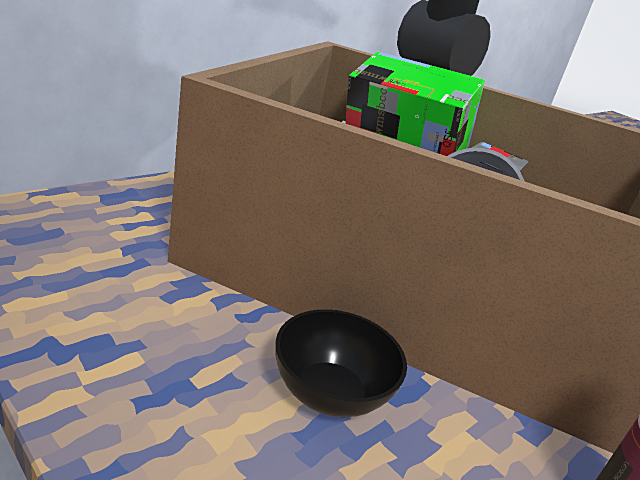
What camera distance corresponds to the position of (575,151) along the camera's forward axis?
60.5cm

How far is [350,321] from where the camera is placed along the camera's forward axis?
0.429 meters

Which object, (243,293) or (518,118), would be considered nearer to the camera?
(243,293)

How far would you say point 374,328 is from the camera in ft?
1.386

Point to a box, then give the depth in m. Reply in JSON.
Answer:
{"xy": [414, 103], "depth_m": 0.539}

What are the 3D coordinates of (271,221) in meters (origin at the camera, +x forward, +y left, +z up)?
(0.445, 0.039, 0.015)

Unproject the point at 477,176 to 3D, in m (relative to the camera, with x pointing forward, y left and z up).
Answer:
(0.367, -0.104, 0.042)

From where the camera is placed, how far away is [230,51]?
2.806 ft

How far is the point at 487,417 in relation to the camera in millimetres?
415

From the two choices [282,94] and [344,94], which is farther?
[344,94]

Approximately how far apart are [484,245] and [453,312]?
60mm

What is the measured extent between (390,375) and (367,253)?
91 mm

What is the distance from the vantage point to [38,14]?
656mm

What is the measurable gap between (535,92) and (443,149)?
3.958 feet

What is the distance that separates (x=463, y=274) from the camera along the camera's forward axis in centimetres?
39.9

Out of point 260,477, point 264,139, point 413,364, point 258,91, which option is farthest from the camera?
point 258,91

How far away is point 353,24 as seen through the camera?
3.276 feet

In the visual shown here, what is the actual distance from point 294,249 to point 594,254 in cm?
21.6
